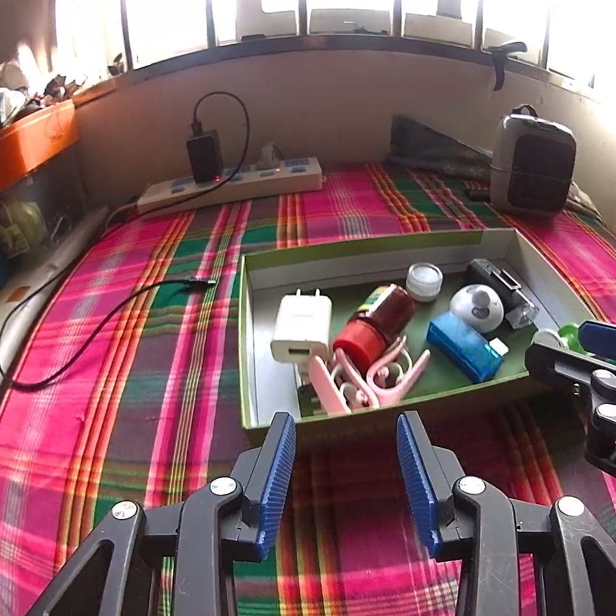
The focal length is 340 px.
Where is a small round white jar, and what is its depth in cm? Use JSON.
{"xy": [423, 281], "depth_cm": 24.3}
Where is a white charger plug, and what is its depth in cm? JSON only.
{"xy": [301, 328], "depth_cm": 19.1}
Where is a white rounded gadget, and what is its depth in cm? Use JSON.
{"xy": [476, 305], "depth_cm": 22.3}
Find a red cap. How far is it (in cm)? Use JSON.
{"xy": [360, 343], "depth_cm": 18.9}
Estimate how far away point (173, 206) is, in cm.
38.3
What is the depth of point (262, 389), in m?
0.199
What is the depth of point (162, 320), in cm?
24.4
